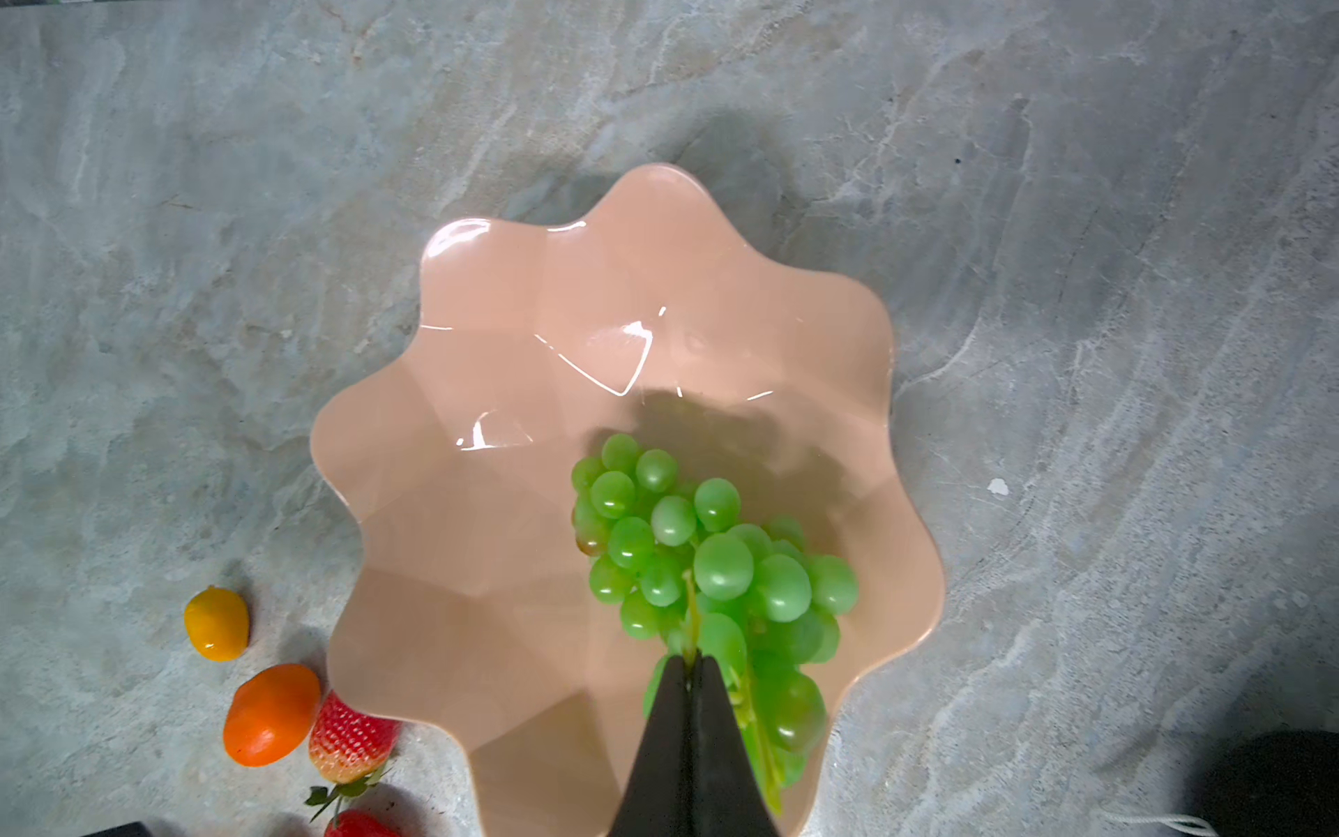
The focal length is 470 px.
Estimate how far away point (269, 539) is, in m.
0.28
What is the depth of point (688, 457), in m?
0.24
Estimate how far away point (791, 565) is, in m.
0.16
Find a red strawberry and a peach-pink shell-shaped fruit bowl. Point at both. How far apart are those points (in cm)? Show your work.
Red strawberry: pixel (351, 745), depth ≈ 23.1 cm
Peach-pink shell-shaped fruit bowl: pixel (621, 321), depth ≈ 23.8 cm
Gap across the image ≈ 23.6 cm
Depth gap = 23.8 - 23.1 = 0.7 cm
Total distance = √(gap across the image² + depth gap²) = √(23.6² + 0.7²) = 23.6 cm
